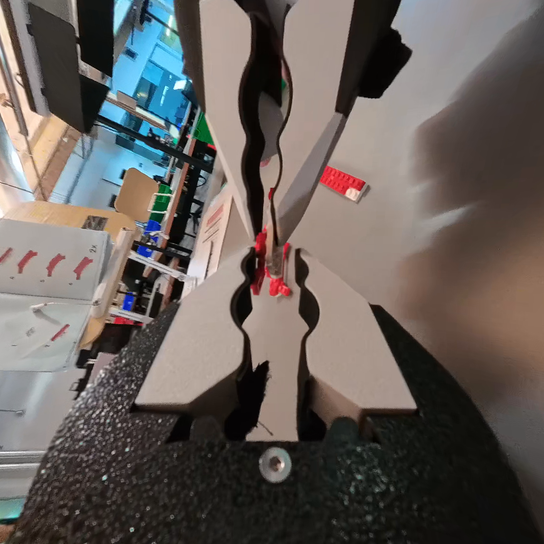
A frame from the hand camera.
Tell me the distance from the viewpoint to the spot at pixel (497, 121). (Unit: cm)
14.3 cm.

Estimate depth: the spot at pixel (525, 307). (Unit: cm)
10.9 cm.

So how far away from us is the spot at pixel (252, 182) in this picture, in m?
0.134 m.

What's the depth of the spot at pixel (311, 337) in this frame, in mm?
81 mm.

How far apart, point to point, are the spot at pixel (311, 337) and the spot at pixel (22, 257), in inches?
22.3 in.

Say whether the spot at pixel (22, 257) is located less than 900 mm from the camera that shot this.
Yes.

